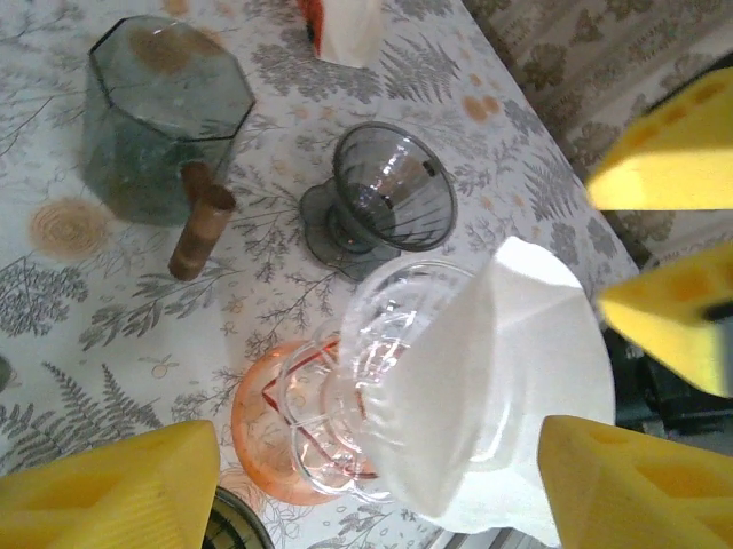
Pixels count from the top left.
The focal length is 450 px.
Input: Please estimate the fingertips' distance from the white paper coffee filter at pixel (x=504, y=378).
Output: approx 0.123 m
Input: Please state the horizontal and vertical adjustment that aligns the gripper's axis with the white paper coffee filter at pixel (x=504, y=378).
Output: right: 0.058 m / down: 0.058 m
